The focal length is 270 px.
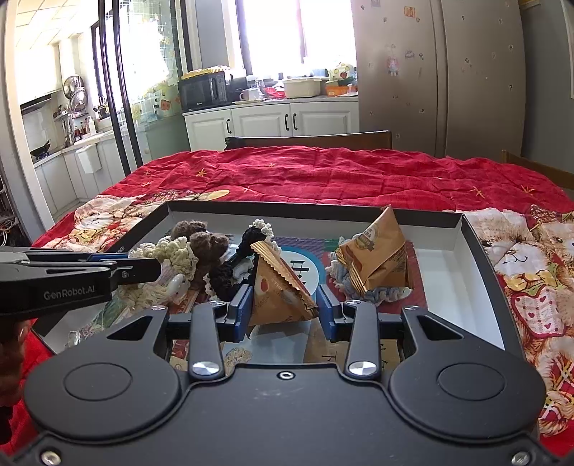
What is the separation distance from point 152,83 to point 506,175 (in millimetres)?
2244

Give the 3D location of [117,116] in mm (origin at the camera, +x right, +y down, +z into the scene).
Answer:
(-1146, -747, 1442)

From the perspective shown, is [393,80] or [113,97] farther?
[113,97]

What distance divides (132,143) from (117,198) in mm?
1490

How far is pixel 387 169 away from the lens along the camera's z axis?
1.363 ft

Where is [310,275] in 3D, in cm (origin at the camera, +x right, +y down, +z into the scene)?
(2.0, 4.0, 21.3)

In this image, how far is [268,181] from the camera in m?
0.411

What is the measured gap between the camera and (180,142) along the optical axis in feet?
6.890

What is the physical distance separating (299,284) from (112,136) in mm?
2670

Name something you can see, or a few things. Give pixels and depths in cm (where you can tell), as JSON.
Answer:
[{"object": "shallow black tray", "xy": [466, 229], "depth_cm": 19.4}, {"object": "red bear-print quilt", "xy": [323, 176], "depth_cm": 39.9}, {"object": "brown woolly scrunchie", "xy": [201, 240], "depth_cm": 20.2}, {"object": "cream frill", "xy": [248, 240]}, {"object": "brown triangular snack packet", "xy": [278, 287], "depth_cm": 13.5}]

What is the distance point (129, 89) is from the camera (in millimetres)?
1511

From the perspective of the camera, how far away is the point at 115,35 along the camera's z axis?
1.170 metres

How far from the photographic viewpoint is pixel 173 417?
0.126ft

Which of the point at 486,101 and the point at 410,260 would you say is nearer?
the point at 410,260

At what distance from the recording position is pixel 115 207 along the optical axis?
1.330 feet

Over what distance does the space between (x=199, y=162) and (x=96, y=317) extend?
402mm

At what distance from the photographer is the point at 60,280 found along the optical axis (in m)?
0.091

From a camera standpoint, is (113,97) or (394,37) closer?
(394,37)
